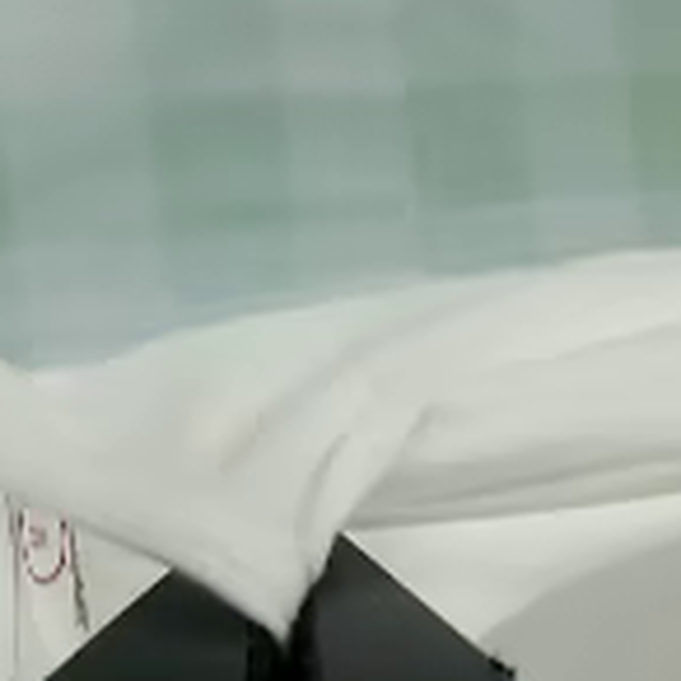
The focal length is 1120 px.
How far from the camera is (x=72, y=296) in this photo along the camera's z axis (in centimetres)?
29.5

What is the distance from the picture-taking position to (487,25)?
0.343m

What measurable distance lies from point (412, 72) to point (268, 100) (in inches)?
1.81

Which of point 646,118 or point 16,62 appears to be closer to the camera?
point 16,62

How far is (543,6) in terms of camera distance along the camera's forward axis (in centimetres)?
35.0

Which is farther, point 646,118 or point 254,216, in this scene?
point 646,118

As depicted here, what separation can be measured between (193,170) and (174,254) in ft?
0.078

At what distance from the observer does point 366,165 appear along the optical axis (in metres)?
0.327

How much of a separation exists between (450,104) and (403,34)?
2.5cm

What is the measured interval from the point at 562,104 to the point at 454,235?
2.20 inches

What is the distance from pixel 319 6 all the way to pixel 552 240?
0.325ft

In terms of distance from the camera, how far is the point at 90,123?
0.299 m

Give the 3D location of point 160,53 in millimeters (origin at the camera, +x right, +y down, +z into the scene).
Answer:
(-49, -78, 307)

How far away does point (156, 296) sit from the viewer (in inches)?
11.93

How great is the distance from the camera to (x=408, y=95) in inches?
13.09

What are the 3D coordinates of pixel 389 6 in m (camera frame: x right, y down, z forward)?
(0.014, -0.098, 0.332)

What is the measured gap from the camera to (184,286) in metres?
0.306

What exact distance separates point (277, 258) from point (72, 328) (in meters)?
0.061

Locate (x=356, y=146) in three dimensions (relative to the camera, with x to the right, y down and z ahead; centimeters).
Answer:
(0.5, -5.6, 32.6)

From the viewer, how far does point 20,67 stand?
293 mm

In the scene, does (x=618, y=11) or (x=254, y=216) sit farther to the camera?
(x=618, y=11)
